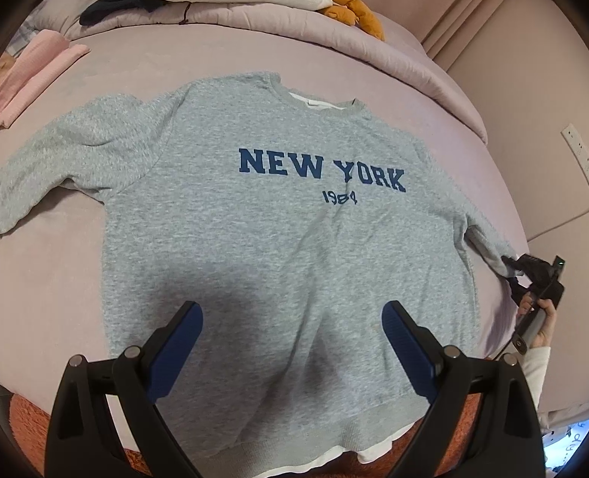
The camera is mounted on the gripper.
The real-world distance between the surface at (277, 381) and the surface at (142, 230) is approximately 0.15 m.
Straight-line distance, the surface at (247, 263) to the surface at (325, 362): 0.10 m.
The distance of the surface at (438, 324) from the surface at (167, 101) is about 0.41 m.
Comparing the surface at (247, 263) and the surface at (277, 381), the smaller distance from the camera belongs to the surface at (277, 381).
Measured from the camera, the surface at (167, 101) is 0.22 m away.
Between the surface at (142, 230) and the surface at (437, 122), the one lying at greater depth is the surface at (437, 122).
